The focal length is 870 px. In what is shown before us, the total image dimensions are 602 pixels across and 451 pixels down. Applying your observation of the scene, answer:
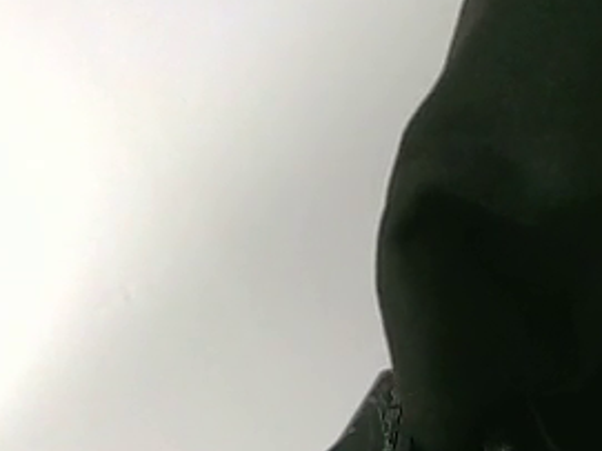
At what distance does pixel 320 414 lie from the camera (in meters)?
0.261

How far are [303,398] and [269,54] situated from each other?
0.100m

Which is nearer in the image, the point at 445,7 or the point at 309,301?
the point at 445,7

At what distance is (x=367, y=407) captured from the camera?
126 mm

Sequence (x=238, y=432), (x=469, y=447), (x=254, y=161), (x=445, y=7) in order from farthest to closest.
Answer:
(x=238, y=432), (x=254, y=161), (x=445, y=7), (x=469, y=447)

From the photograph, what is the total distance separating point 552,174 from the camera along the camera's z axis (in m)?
0.120

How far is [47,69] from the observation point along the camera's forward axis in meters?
0.255

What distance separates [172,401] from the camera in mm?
275

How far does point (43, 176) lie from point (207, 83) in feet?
0.188

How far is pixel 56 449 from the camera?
11.32 inches

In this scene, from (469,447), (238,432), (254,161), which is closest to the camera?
(469,447)

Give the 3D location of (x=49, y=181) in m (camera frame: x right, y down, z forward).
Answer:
(-0.070, -0.012, 0.264)

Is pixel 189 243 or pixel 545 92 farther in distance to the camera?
pixel 189 243

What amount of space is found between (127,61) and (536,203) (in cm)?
15.8

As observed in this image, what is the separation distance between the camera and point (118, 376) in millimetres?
277

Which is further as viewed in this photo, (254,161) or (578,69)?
(254,161)

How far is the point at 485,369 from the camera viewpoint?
0.114 meters

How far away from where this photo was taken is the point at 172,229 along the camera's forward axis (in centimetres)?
25.9

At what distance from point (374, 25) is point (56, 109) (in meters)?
0.094

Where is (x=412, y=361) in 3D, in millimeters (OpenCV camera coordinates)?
(15, 18, 113)

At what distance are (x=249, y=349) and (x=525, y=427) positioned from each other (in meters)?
0.158

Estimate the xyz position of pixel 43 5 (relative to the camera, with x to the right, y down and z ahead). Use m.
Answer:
(-0.068, -0.058, 0.250)

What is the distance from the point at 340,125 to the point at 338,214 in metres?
0.025
